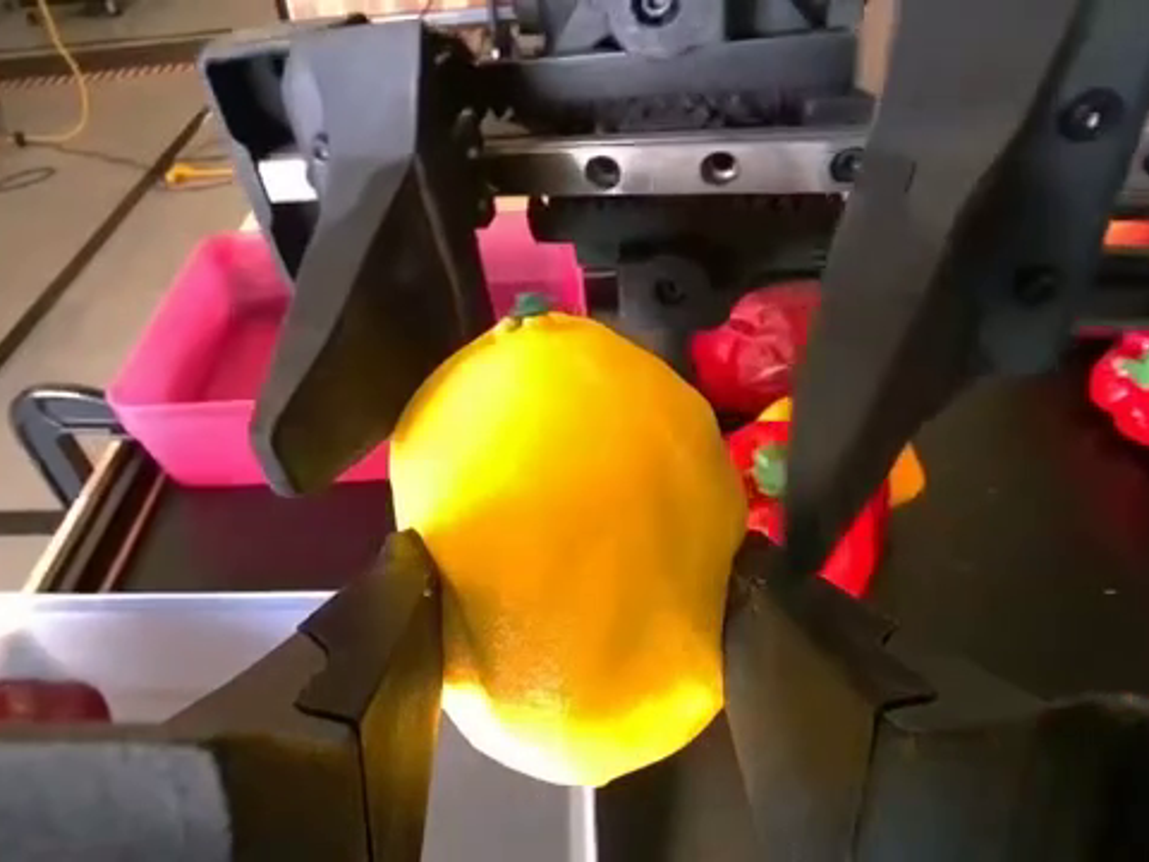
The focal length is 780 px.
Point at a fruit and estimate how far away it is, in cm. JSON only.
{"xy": [561, 470], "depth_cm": 9.2}
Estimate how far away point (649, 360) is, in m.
0.100
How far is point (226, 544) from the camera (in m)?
0.407
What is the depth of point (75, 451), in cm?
47.2
